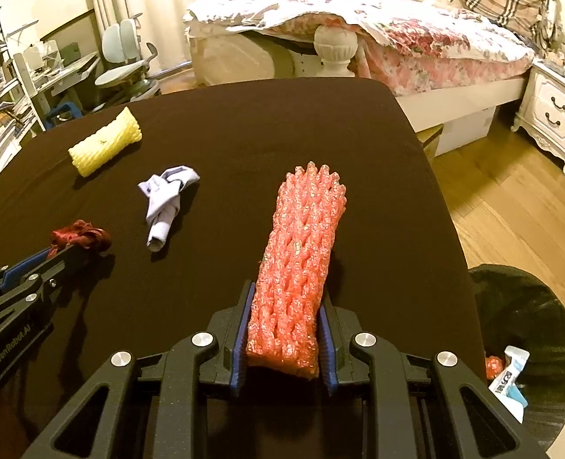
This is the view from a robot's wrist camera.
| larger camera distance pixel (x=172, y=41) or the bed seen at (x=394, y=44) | pixel (x=172, y=41) |
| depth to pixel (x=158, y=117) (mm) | 299 |
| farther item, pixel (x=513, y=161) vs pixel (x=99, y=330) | pixel (x=513, y=161) |
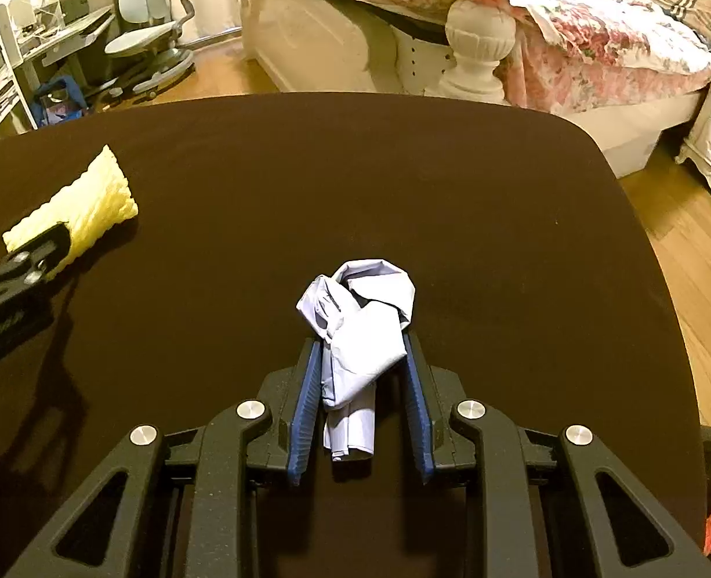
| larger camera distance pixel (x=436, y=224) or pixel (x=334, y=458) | pixel (x=436, y=224) |
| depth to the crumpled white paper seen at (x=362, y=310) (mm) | 118 |
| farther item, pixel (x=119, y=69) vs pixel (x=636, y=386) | pixel (x=119, y=69) |
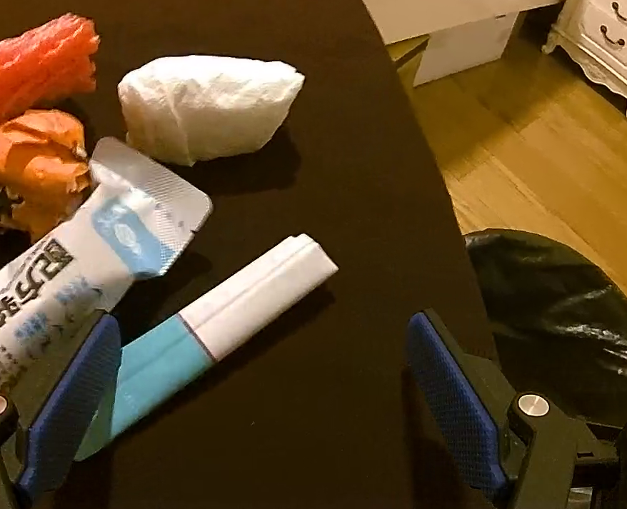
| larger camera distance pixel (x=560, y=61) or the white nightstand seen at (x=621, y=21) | pixel (x=560, y=61) |
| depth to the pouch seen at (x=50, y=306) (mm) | 97 |
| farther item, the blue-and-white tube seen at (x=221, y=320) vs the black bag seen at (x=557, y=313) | black bag |
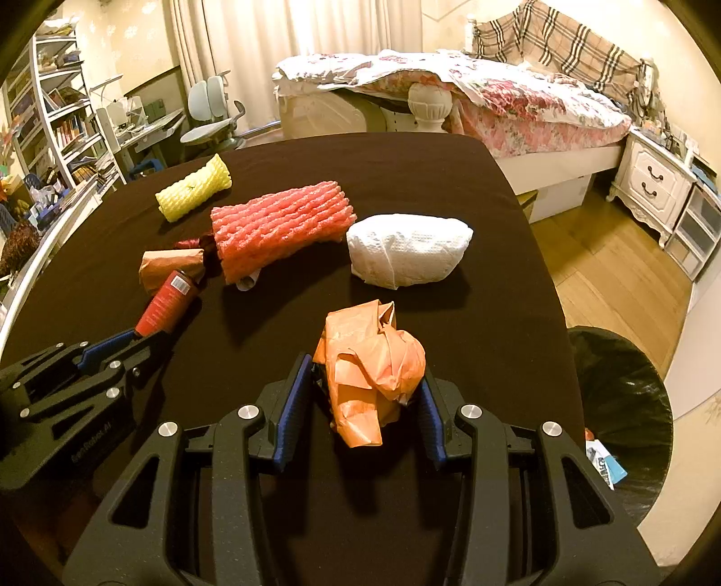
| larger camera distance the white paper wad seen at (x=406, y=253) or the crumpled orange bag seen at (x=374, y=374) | white paper wad |
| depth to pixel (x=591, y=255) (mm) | 920 |
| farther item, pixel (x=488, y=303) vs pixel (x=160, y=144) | pixel (x=160, y=144) |
